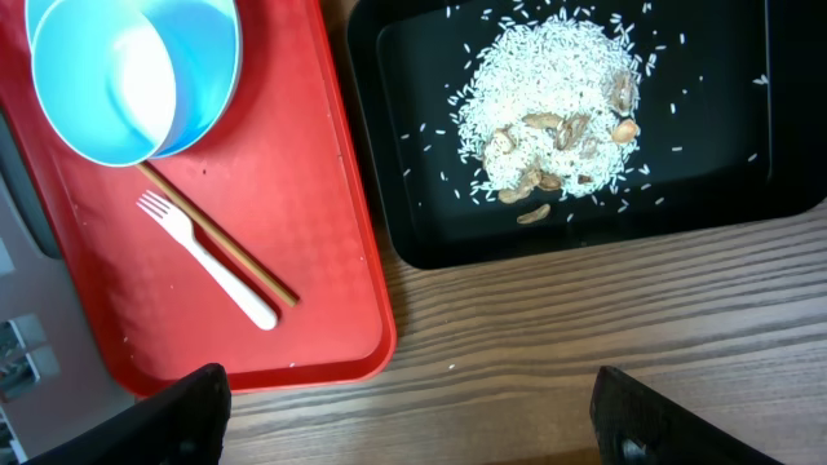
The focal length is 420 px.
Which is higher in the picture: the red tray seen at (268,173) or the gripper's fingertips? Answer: The red tray seen at (268,173).
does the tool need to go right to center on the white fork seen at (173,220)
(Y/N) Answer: N.
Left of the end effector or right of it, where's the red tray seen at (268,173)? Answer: Left.
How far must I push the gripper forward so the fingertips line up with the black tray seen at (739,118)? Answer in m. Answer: About 0.21 m.
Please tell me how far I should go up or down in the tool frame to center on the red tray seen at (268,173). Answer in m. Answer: 0.03 m down.
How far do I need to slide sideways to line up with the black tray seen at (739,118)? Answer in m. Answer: 0.22 m to the right.
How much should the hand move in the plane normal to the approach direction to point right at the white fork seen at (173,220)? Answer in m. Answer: 0.21 m to the left and 0.07 m down.
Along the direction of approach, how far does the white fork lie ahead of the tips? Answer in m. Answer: About 0.26 m.
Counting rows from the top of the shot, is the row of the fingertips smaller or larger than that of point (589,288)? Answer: Larger.
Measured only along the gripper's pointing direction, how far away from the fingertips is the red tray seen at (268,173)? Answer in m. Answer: About 0.26 m.
